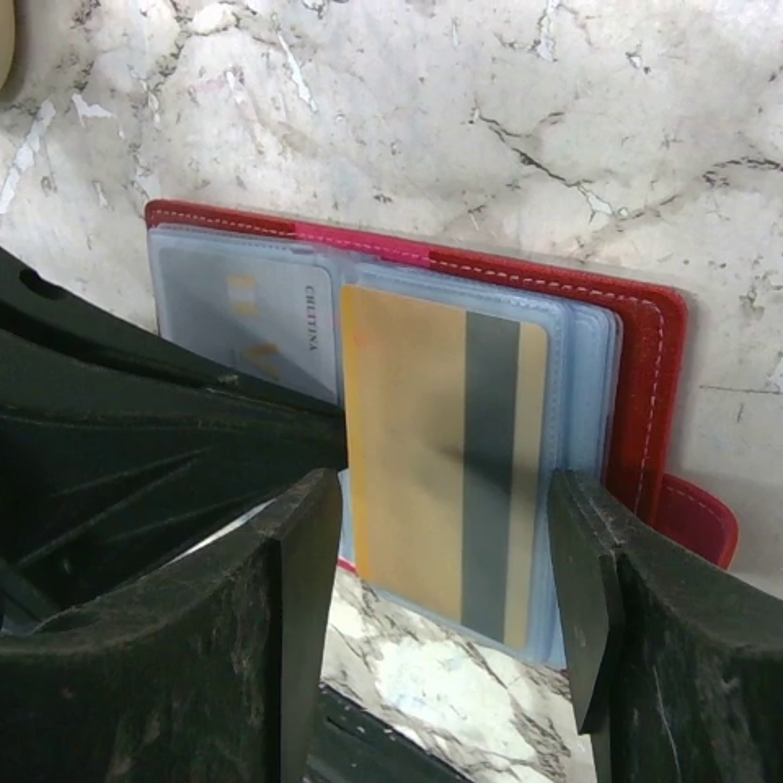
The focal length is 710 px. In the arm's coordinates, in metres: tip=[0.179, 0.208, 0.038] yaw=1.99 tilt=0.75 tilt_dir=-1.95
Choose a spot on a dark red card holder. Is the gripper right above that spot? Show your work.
Dark red card holder: at (663, 498)
Going straight down, the gripper lands at: (482, 457)
Error right in the picture ≈ 0.039 m
Error up in the picture ≈ -0.004 m
Picture right, in the arm's axes = (cos(yaw), sin(yaw)) = (cos(1.99), sin(1.99)) = (-0.407, 0.913)
Picture up, in the arm's axes = (-sin(yaw), cos(yaw)) = (-0.913, -0.407)
Move = error right × picture right + error up × picture up = 0.039 × (-0.407, 0.913) + (-0.004) × (-0.913, -0.407) = (-0.012, 0.037) m
Target = tip + move = (0.179, 0.208) + (-0.012, 0.037) = (0.167, 0.245) m
Length of the move = √((-0.012)² + 0.037²) = 0.039 m
Lined up (within 0.02 m)? 0.039 ≥ 0.02, so no
